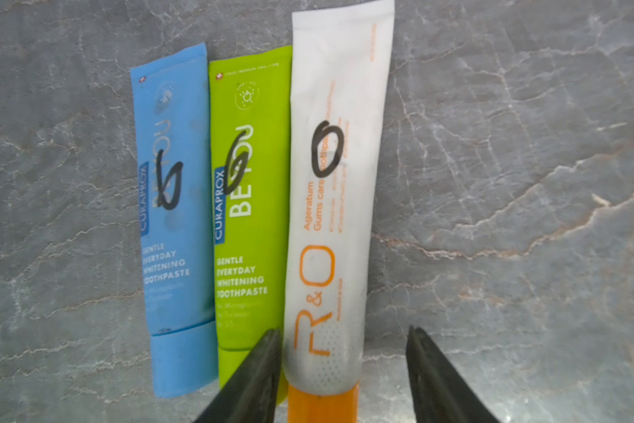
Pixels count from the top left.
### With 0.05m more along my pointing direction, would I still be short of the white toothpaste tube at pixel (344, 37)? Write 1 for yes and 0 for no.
1

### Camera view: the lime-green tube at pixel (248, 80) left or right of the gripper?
That's left.

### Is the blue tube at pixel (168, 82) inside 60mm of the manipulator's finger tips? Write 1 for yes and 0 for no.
0

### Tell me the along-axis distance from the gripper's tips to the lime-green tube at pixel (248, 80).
Something like 0.076m.

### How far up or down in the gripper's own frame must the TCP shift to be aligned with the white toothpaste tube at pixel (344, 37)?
The gripper should go 0.093m up.

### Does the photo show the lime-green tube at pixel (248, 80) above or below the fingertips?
The lime-green tube at pixel (248, 80) appears above the fingertips in the photo.

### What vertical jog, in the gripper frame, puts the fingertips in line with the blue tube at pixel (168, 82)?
You'd move 0.075m up.

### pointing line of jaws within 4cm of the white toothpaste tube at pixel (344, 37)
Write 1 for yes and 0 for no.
0

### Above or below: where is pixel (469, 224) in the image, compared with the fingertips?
Pixel (469, 224) appears above the fingertips in the image.

